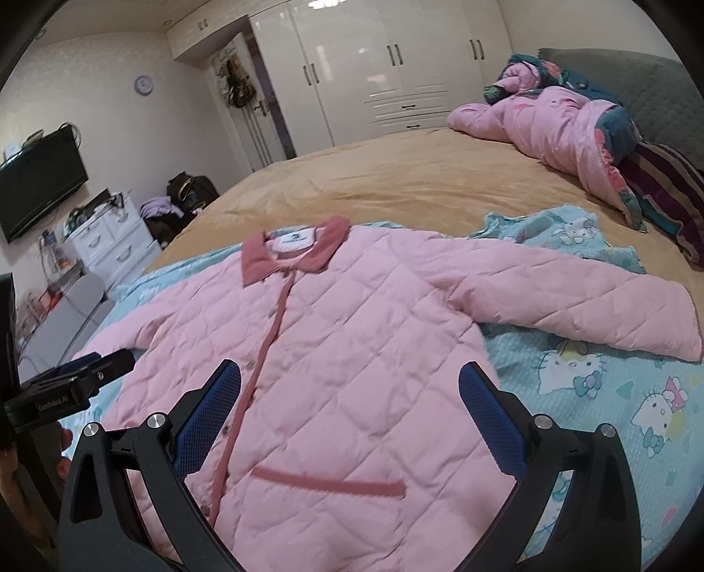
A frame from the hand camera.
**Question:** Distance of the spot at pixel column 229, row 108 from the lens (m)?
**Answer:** 2.57 m

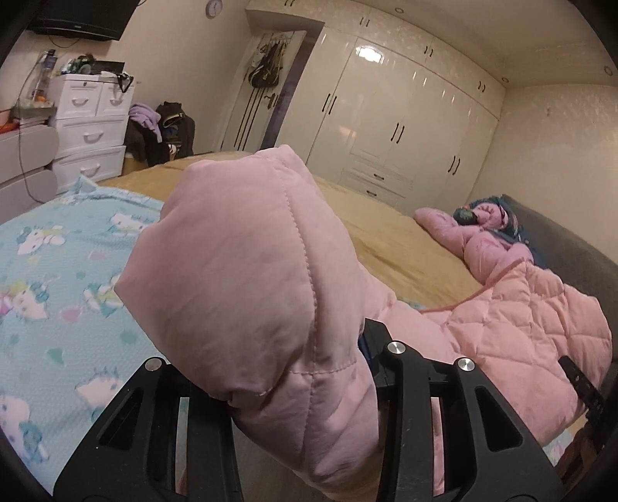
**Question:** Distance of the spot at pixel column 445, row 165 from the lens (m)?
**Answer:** 2.35 m

